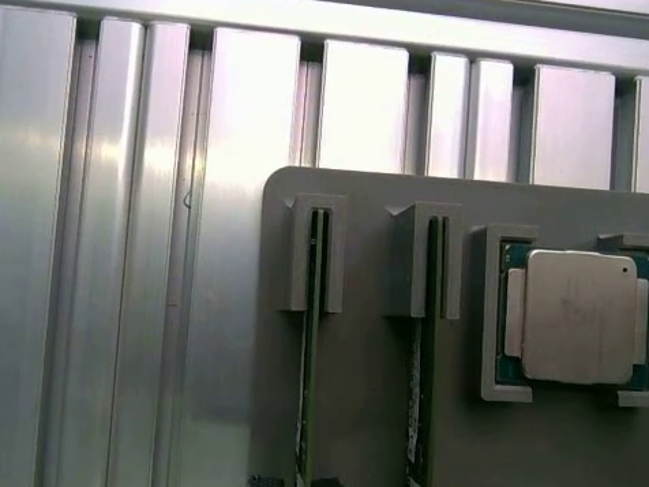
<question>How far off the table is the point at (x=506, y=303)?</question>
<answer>It's 1.9 centimetres up.</answer>
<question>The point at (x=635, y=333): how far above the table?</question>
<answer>Its height is 2.0 centimetres.</answer>
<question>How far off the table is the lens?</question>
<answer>The camera is at 18.7 centimetres.</answer>
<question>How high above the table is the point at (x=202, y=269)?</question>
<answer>Its height is 0.0 centimetres.</answer>
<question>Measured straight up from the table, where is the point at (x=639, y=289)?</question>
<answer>Its height is 1.9 centimetres.</answer>
